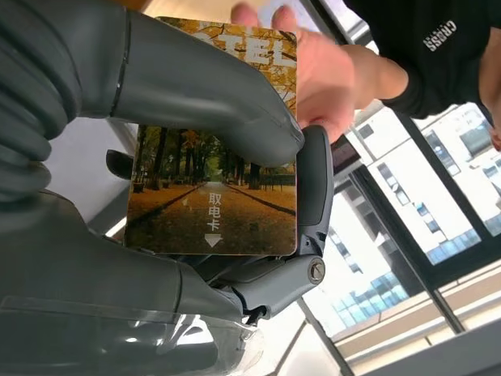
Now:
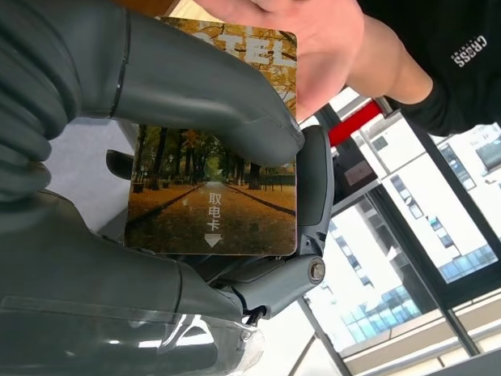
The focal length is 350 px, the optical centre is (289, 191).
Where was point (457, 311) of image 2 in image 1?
[444, 292]
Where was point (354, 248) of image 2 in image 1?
[342, 236]
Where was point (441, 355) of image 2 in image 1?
[428, 335]
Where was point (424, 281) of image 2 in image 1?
[412, 265]
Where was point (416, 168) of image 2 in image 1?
[402, 155]
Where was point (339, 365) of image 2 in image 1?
[330, 349]
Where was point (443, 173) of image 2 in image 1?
[428, 159]
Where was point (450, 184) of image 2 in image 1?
[435, 170]
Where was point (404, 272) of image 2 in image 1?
[392, 258]
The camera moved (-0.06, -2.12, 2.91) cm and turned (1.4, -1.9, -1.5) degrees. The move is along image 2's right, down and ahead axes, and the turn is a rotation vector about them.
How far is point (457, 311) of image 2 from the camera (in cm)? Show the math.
Same point in image 1: (444, 292)
Lens distortion: small
Corrected for the turn = (444, 292) rotated by (-1.4, 1.9, 1.5) degrees = (456, 307)
Shift in y = 307 - 311 = -4 px, too small to triangulate
Estimated depth ≈ 341.0 cm
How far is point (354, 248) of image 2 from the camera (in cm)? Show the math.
Same point in image 1: (342, 236)
Lens distortion: small
Corrected for the turn = (342, 236) rotated by (-1.4, 1.9, 1.5) degrees = (353, 247)
Shift in x = 353 - 354 = -1 px, too small to triangulate
Estimated depth ≈ 366.6 cm
